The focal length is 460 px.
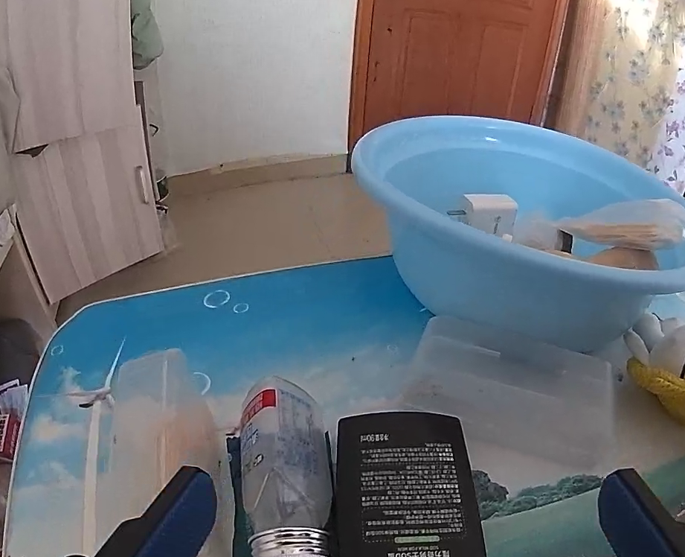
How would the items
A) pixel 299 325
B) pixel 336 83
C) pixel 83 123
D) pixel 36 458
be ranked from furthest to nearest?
pixel 336 83, pixel 83 123, pixel 299 325, pixel 36 458

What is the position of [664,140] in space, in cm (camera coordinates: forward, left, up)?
(131.9, -114.2, 55.5)

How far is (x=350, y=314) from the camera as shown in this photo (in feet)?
1.010

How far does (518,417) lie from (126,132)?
1010 millimetres

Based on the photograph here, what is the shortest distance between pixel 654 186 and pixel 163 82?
1.535 meters

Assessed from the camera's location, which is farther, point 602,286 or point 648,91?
point 648,91

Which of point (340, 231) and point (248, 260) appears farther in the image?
point (340, 231)

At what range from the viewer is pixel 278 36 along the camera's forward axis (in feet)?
4.693

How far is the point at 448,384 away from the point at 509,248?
0.240ft

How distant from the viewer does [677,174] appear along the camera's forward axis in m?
1.285

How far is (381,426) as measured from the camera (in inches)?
7.97

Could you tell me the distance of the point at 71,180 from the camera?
88.4cm

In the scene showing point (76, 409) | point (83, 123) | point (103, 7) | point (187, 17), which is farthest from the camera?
point (187, 17)

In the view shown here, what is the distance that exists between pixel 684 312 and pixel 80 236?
1.147m

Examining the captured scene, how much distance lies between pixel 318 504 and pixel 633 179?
350 mm

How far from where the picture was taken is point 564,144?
371 mm

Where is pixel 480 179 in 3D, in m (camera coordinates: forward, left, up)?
(0.388, -0.120, 0.091)

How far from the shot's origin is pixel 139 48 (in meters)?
1.026

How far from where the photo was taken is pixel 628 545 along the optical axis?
2.79 inches

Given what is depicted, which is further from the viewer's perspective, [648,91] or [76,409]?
[648,91]

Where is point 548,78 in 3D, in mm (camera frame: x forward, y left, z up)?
(1749, -870, 920)

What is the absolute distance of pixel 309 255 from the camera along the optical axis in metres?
1.354

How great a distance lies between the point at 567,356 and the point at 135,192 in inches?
41.28
